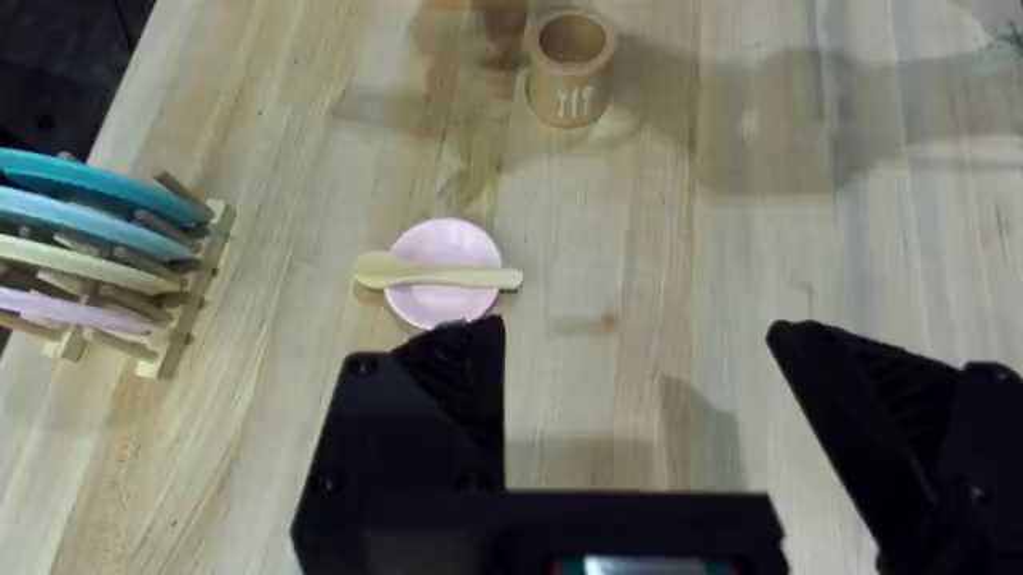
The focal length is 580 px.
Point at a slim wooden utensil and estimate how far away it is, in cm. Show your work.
Pixel: (440, 277)
Endpoints: (353, 270), (521, 272)
Apparent size = sqrt((521 - 353)^2 + (272 - 270)^2) = 168 px
Actual size: about 10.9 cm
Depth = focal length * actual size / apparent size = 580 * 10.9 / 168 = 37.6 cm
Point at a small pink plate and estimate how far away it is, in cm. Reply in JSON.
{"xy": [445, 240], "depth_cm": 39.5}
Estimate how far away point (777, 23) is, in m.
0.455
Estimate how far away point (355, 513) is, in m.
0.100
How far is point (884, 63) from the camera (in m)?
0.438
